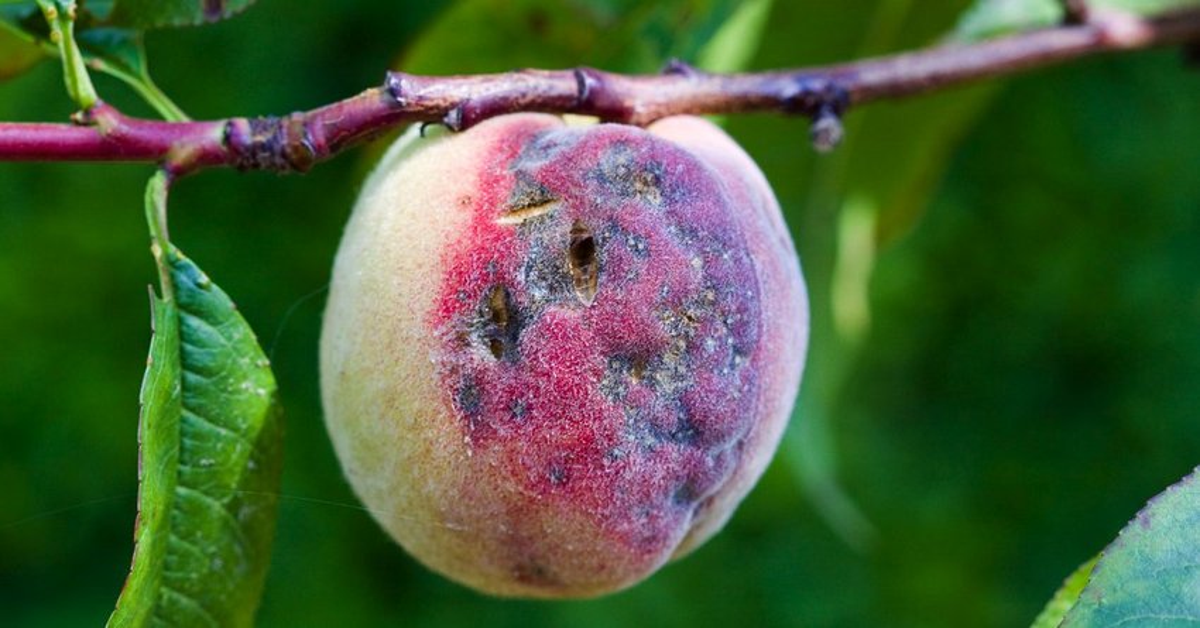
Question: Teleop here, how wide is the peach at (562, 347) so I can set the jaws?
Answer: ~2.5 inches

Question: How long is the small hole in fruit at (583, 263) physically?
Answer: ~0.4 inches

